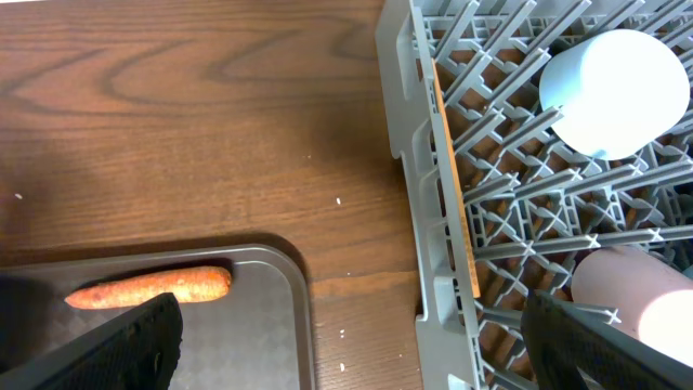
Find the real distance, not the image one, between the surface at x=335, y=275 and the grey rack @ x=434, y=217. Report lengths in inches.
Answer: It's about 4.4 inches.
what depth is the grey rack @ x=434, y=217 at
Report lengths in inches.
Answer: Close to 10.9 inches.
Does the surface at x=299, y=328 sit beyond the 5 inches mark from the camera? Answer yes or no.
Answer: Yes
